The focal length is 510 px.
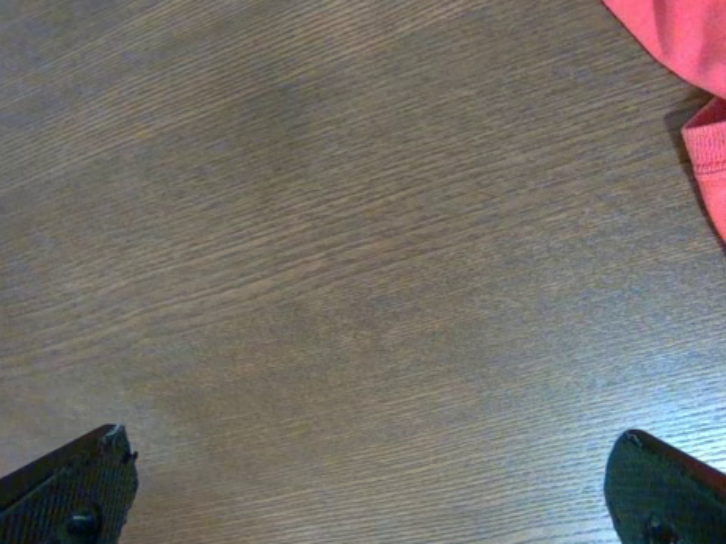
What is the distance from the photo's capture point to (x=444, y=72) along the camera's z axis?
9.54 inches

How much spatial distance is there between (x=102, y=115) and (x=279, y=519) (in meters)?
0.239

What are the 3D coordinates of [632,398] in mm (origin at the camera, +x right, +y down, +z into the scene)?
(125, 59, 234)

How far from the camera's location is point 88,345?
0.288 m

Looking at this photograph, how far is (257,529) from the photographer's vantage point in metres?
0.274

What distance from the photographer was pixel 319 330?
261mm

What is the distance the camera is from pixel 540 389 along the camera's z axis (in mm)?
242

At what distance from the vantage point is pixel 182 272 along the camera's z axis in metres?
0.274

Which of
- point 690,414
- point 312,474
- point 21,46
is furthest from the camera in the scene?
point 21,46

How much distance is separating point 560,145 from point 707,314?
10.1 cm

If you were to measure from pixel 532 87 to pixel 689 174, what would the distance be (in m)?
0.081

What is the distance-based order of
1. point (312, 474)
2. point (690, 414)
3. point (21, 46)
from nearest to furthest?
point (690, 414), point (312, 474), point (21, 46)

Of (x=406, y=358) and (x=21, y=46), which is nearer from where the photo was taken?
(x=406, y=358)

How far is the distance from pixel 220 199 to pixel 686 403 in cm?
24.6

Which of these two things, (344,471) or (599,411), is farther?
(344,471)

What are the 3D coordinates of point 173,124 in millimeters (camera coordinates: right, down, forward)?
(-101, -79, 271)

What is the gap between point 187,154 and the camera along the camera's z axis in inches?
10.63

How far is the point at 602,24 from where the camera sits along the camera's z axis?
228 mm

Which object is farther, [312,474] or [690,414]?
[312,474]

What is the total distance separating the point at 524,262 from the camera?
0.787ft

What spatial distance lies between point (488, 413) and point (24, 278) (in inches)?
10.57

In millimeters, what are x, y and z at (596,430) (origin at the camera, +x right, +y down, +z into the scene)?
(110, 75, 238)

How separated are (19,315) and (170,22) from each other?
7.37 inches
